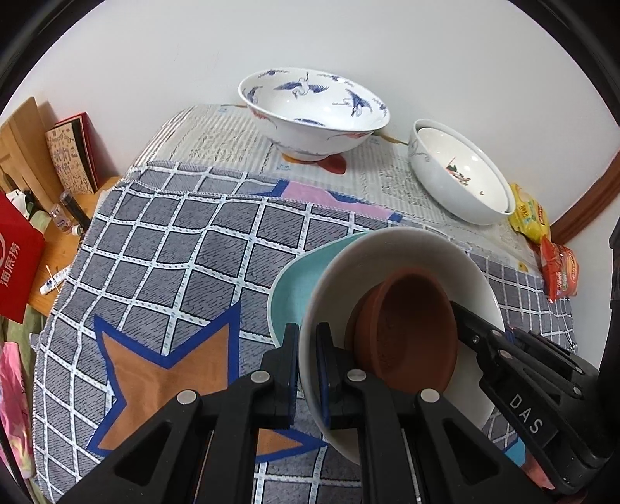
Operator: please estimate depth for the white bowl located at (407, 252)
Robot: about 13.0 centimeters
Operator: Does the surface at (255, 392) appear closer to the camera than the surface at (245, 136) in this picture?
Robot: yes
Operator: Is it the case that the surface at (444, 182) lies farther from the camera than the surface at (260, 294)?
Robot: yes
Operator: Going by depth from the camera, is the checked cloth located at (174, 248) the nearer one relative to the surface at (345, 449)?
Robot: no
